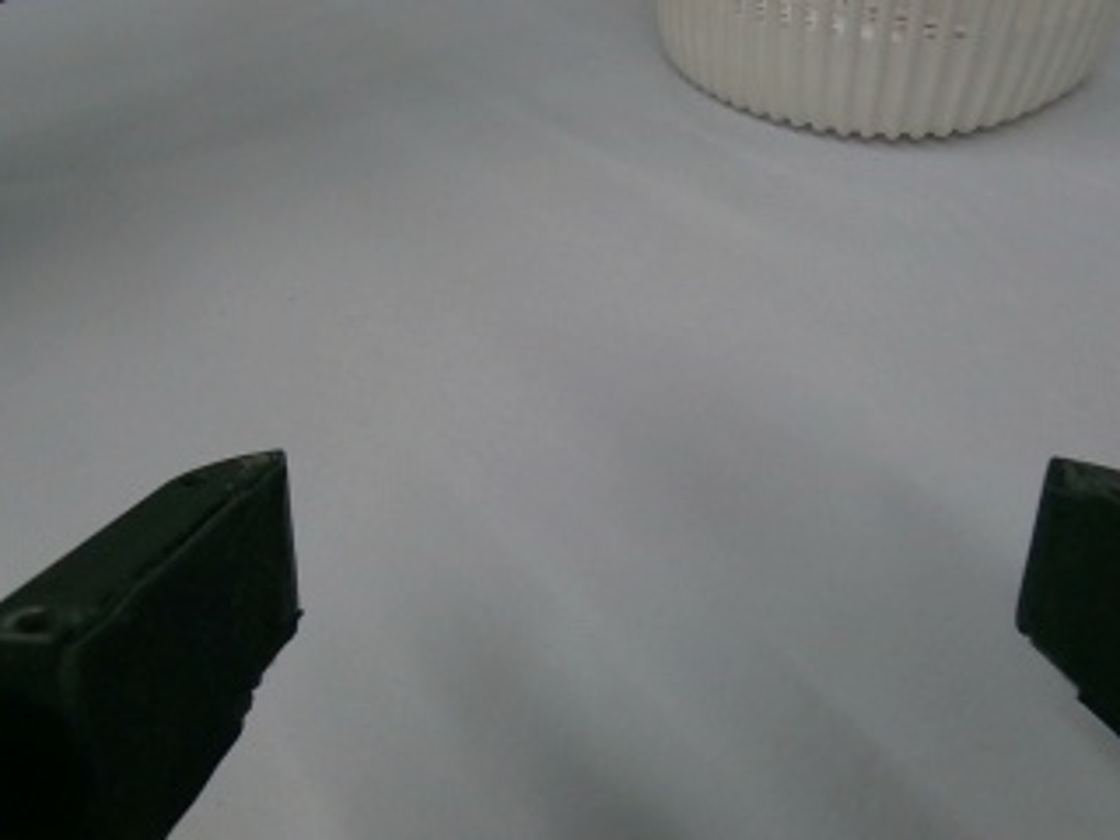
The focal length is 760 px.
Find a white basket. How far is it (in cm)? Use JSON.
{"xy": [876, 68], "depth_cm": 21.1}
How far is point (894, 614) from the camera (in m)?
0.135
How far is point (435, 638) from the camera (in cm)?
14.4
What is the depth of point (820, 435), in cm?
16.2
